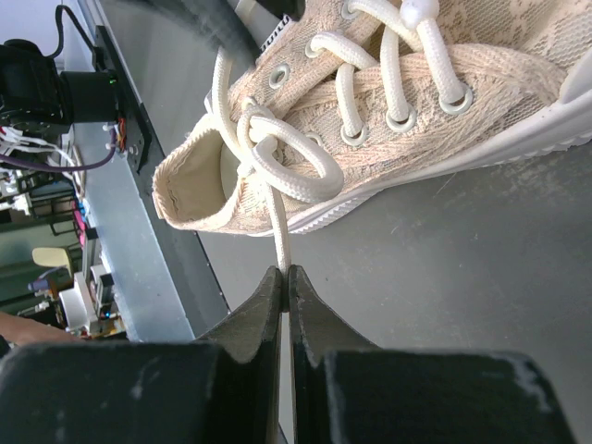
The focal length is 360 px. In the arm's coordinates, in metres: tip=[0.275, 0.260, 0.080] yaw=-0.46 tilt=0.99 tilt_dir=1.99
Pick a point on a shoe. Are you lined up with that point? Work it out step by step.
Shoe: pixel (368, 96)
Going straight down, the gripper lands at: (387, 238)
Error right in the image ~ 0.030 m, after correcting for the viewing angle (in raw pixels, the point is left of the landing spot)
Error up in the image ~ 0.068 m
Image right, in the arm's axes = (cos(yaw), sin(yaw)) = (cos(-0.46), sin(-0.46)) = (0.896, -0.444)
Image up, in the arm's axes = (-sin(yaw), cos(yaw)) = (0.444, 0.896)
Move = error right * image right + error up * image up = 0.030 * (0.896, -0.444) + 0.068 * (0.444, 0.896) = (0.057, 0.048) m
New position = tip + move = (0.275, 0.260) + (0.057, 0.048) = (0.332, 0.308) m
Length of the move = sqrt(0.057**2 + 0.048**2) = 0.075 m
Lined up (within 0.02 m)? 0.075 >= 0.02, so no
